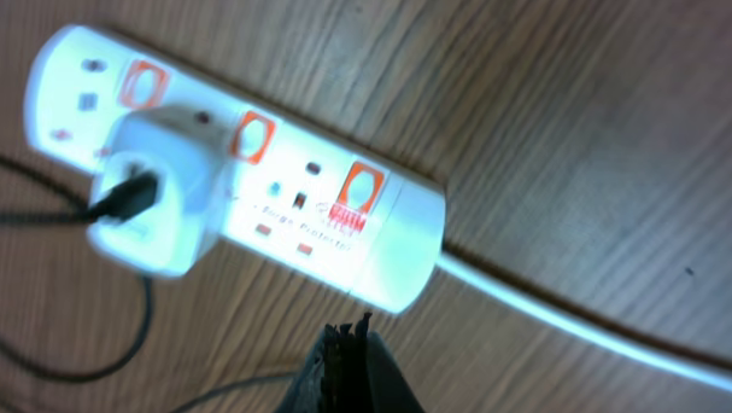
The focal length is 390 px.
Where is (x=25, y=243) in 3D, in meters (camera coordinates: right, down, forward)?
(-0.215, 0.023, 0.242)

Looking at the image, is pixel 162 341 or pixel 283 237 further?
pixel 162 341

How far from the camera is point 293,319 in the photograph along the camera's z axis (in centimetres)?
23.7

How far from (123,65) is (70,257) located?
0.142 metres

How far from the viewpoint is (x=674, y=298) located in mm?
203

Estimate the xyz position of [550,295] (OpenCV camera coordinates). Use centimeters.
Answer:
(9.9, 4.7, 21.0)

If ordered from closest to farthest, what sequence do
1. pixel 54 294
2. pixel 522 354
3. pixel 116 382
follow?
pixel 522 354, pixel 54 294, pixel 116 382

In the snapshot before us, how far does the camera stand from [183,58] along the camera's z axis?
7.40 inches

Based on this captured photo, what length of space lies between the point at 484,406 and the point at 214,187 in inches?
8.15

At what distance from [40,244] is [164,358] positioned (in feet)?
0.350

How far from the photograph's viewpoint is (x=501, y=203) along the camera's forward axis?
196 mm

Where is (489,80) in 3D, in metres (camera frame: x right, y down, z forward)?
(0.055, -0.057, 0.176)

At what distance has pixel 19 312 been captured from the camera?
26.5cm

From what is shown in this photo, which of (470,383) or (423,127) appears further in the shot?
(470,383)

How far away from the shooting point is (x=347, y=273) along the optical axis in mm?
193

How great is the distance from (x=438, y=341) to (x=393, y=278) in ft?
0.218

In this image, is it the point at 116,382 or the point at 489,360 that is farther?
the point at 116,382

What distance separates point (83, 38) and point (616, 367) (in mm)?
319

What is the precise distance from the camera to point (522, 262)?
205 mm

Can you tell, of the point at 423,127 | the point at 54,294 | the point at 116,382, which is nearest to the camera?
the point at 423,127

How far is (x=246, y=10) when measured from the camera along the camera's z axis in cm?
17.7

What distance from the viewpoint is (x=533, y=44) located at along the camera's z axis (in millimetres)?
168

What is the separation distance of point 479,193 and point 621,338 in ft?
0.363
